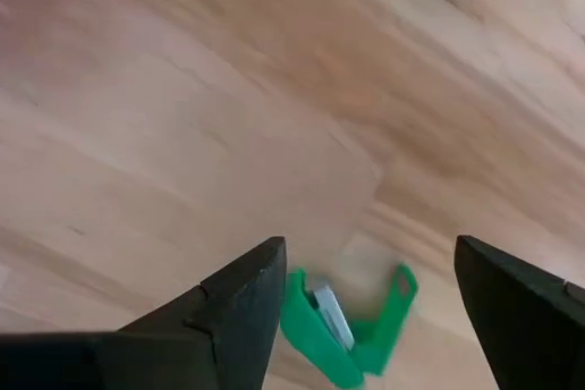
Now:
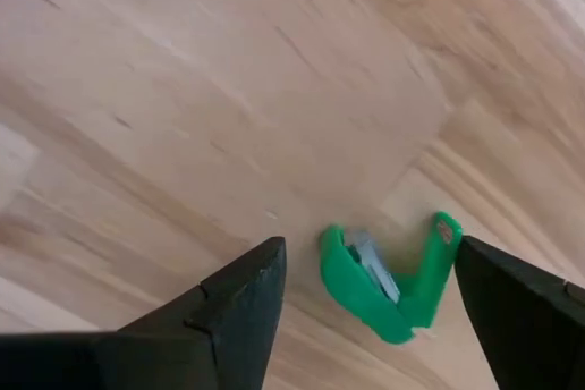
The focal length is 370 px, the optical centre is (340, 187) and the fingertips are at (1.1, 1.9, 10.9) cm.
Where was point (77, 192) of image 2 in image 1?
[48, 299]
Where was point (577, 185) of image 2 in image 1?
[520, 221]
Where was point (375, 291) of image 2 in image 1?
[330, 337]
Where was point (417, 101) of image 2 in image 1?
[347, 170]
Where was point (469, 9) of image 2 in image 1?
[378, 80]
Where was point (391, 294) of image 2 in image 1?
[346, 340]
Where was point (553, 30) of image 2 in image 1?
[464, 83]
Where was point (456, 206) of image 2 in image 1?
[405, 259]
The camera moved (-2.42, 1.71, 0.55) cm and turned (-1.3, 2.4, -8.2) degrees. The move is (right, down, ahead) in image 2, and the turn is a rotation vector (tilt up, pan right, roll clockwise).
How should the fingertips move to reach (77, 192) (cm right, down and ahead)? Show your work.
In image 1: (48, 299)
Lens distortion: small
Without the rotation = (48, 299) rotated by (1.3, -2.4, 8.2) degrees = (11, 249)
Disparity in x = 11 − 77 = -66 px
Pixels from centre = 11 − 340 = -329 px
Depth = (focal length × move right − pixels from centre × move ahead) ÷ disparity = (370 × (-2.42) − (-329) × 0.55) ÷ (-66) = (-895.4 − (-180.95)) ÷ (-66) = -714.45 ÷ (-66) = 10.8 cm
Right of the camera = (x − centre x) × depth ÷ focal length = (77 − 340) × 10.8 ÷ 370 = -7.7 cm
Down from the camera = (y − centre y) × depth ÷ focal length = (192 − 187) × 10.8 ÷ 370 = 0.1 cm
From the fingertips = (right, down, depth) − fingertips = (-7.7, 0.1, 10.8) − (1.1, 1.9, 10.9) = (-8.8, -1.8, -0.1) cm
Between the fingers? no
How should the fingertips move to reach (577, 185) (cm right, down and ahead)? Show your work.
In image 1: (520, 221)
Lens distortion: small
Without the rotation = (520, 221) rotated by (1.3, -2.4, 8.2) degrees = (495, 236)
Disparity in x = 495 − 577 = -82 px
Pixels from centre = 495 − 340 = 155 px
Depth = (focal length × move right − pixels from centre × move ahead) ÷ disparity = (370 × (-2.42) − 155 × 0.55) ÷ (-82) = (-895.4 − 85.25) ÷ (-82) = -980.65 ÷ (-82) = 12.0 cm
Right of the camera = (x − centre x) × depth ÷ focal length = (577 − 340) × 12.0 ÷ 370 = 7.7 cm
Down from the camera = (y − centre y) × depth ÷ focal length = (185 − 187) × 12.0 ÷ 370 = -0.1 cm
From the fingertips = (right, down, depth) − fingertips = (7.7, -0.1, 12.0) − (1.1, 1.9, 10.9) = (6.6, -2.0, 1.1) cm
Between the fingers? no
